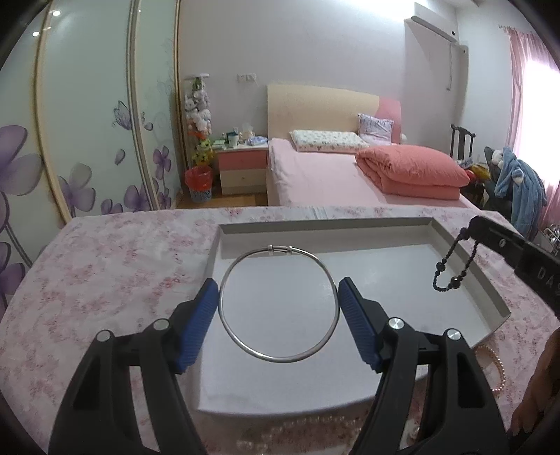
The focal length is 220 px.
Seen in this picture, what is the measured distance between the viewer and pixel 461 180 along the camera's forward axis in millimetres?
1000

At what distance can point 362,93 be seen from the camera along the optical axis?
69.97 inches

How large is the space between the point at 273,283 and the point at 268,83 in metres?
2.095

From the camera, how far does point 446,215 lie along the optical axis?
35.9 cm

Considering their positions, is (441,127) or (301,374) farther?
(441,127)

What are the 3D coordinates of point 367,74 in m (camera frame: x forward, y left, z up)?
(1.690, -0.931, 1.624)

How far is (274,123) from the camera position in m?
1.899

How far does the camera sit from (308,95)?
1.776 metres

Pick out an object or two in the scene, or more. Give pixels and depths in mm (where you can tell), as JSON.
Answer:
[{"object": "dark beads", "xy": [442, 268]}, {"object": "bed", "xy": [333, 179], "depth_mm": 1250}, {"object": "pearl strand", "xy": [280, 431]}, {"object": "pink bead bracelet", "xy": [499, 367]}, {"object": "grey tray", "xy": [379, 280], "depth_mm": 226}, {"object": "thin silver bangle", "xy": [277, 359]}]

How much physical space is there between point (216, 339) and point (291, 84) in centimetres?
217.5

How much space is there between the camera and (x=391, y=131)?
1958mm

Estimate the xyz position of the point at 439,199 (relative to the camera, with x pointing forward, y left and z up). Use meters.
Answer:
(1.099, -1.034, 0.186)

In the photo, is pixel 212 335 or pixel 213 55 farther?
pixel 213 55

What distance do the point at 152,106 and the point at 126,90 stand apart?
348 mm

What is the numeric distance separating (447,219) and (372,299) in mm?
296

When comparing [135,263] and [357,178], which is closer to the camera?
[135,263]

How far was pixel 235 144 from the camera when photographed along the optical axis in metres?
1.815

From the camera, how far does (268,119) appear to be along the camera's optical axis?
1876 mm
